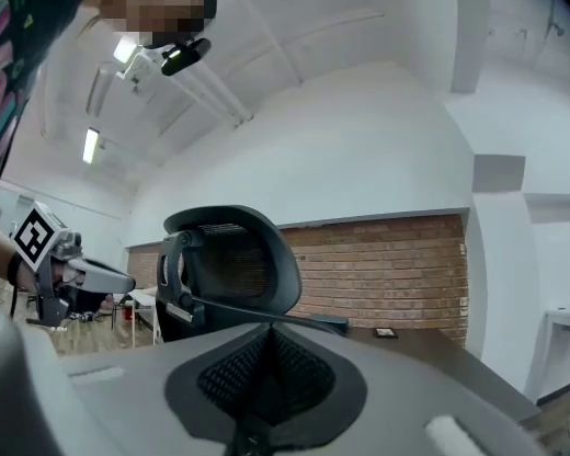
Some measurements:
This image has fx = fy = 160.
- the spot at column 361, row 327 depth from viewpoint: 86.7 centimetres
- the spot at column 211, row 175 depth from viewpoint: 175.8 centimetres
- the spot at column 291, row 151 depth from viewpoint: 133.0 centimetres
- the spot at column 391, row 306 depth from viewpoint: 83.0 centimetres
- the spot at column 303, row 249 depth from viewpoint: 115.0 centimetres
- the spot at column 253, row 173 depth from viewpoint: 145.9 centimetres
